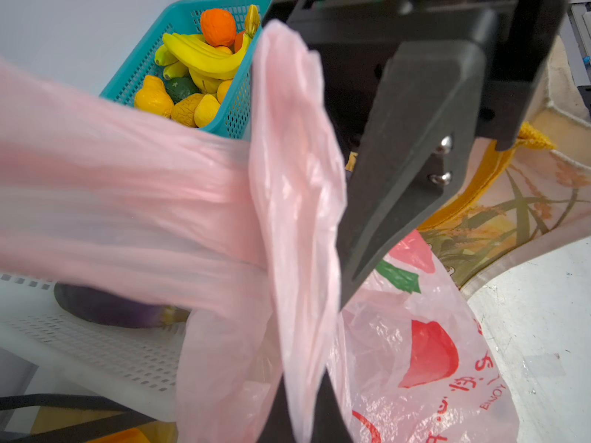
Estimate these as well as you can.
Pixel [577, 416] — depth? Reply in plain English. Pixel [577, 416] is at a depth of 22.7 centimetres.
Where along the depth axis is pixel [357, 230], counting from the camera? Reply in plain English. Seen from the camera, pixel [357, 230] lies at a depth of 7.1 centimetres.
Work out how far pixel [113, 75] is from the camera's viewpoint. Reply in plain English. The z-distance from the camera to pixel [113, 75] is 46.9 centimetres.
